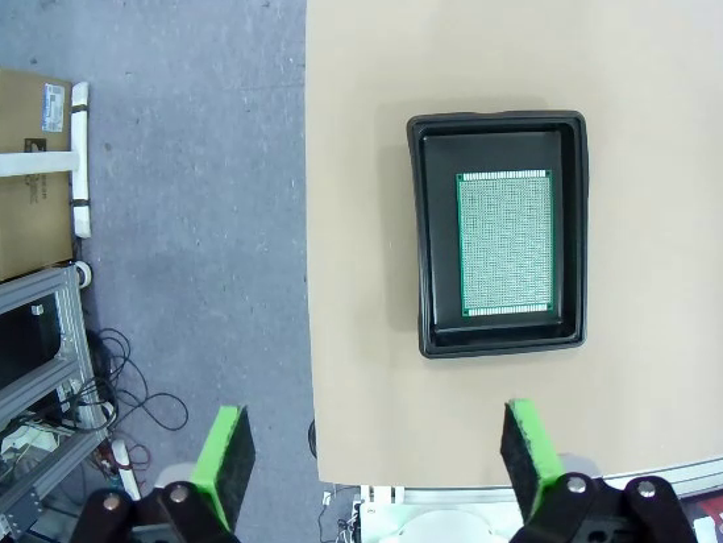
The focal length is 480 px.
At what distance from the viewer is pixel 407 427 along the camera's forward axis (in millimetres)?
425

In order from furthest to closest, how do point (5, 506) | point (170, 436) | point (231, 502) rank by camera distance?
point (170, 436) → point (5, 506) → point (231, 502)

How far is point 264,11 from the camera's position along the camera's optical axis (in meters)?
1.157

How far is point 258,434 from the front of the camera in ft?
4.816

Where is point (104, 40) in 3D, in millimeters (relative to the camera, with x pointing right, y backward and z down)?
(-811, -1210, -718)

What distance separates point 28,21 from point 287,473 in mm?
1842

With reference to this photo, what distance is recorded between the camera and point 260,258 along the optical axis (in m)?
1.324

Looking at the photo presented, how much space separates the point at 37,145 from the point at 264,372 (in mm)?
982

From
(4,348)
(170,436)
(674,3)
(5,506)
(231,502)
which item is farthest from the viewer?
(170,436)

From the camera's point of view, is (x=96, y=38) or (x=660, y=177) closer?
(x=660, y=177)

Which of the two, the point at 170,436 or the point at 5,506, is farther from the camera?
the point at 170,436

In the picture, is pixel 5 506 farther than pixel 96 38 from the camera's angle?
No

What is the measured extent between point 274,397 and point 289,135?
2.574 feet

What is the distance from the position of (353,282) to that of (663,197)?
0.938 feet

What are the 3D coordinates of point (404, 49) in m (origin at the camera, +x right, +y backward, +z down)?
(0.034, -0.354, -0.179)

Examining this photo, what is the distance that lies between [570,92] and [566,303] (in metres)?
0.177

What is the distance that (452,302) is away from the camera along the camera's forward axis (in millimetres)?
393

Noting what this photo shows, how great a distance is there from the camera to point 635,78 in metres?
0.337

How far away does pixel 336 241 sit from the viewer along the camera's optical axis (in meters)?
0.393

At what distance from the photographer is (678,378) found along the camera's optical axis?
0.391 metres

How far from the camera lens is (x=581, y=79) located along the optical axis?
0.344 m

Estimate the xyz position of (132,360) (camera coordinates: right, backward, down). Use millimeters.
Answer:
(-774, -1456, 300)

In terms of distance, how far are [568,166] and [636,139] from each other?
0.254ft
